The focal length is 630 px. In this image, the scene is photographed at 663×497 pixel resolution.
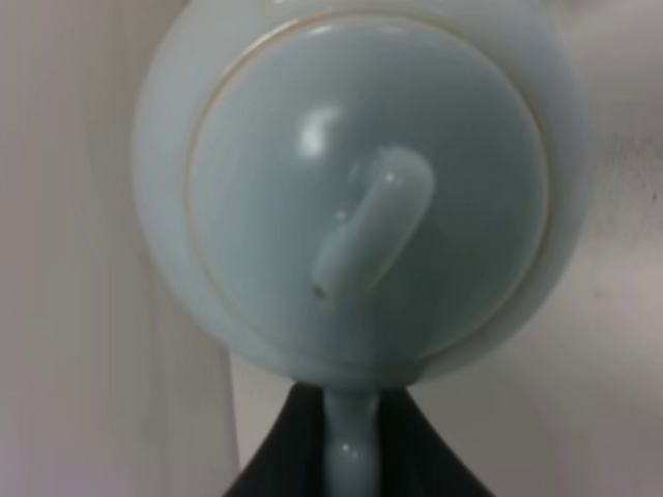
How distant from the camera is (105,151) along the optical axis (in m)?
0.291

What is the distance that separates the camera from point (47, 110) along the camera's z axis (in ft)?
0.923

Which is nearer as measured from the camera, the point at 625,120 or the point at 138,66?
the point at 625,120

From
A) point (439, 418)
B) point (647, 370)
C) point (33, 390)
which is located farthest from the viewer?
point (33, 390)

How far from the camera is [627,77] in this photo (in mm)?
173

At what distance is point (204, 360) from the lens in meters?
0.296

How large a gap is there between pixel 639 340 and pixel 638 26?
85 mm

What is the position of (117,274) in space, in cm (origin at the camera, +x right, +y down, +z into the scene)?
(-9.7, 1.3, 29.0)

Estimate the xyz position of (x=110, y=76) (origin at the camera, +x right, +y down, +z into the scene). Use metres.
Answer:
(-0.102, -0.078, 0.294)

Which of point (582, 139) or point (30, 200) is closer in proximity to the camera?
point (582, 139)

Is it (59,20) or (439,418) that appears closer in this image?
(439,418)

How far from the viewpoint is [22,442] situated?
27.1 cm

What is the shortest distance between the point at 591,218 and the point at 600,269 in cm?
1.5

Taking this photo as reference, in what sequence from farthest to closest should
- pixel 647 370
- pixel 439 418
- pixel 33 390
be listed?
pixel 33 390
pixel 439 418
pixel 647 370

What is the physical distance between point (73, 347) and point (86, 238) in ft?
0.159

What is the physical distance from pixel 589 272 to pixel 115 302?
7.98 inches

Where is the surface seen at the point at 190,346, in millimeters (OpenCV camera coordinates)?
(-66, 47, 296)

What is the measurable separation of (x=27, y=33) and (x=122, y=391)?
6.44 inches

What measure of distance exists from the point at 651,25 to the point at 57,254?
0.241 meters

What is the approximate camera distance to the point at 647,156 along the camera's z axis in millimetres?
170

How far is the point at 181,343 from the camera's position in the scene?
11.63 inches

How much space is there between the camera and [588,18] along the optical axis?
0.589ft

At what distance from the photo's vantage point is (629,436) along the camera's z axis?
177 millimetres
